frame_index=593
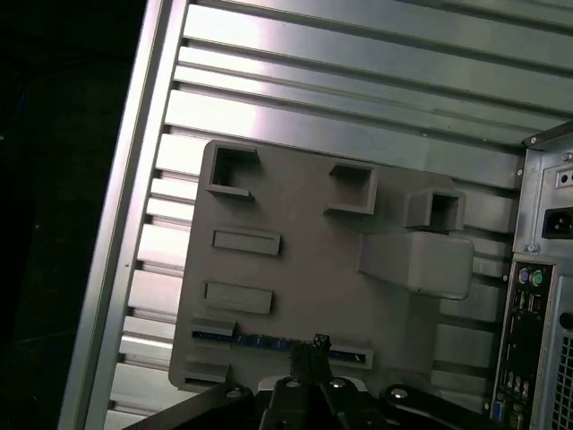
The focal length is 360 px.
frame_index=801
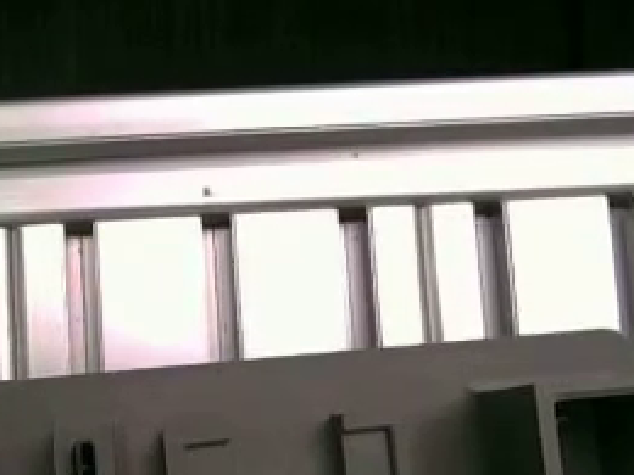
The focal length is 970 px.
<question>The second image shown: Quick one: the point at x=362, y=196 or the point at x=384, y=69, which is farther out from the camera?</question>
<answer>the point at x=384, y=69</answer>
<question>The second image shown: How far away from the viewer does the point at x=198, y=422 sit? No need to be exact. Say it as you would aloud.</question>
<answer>twenty-six centimetres</answer>
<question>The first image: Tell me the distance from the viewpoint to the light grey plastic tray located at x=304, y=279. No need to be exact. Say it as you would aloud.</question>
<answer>thirty centimetres</answer>
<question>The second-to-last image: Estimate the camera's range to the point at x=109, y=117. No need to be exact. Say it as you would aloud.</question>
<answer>one hundred ten centimetres</answer>
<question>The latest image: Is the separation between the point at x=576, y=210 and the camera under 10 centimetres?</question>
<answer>no</answer>
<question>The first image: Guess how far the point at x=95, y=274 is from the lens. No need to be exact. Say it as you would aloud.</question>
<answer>thirty centimetres</answer>
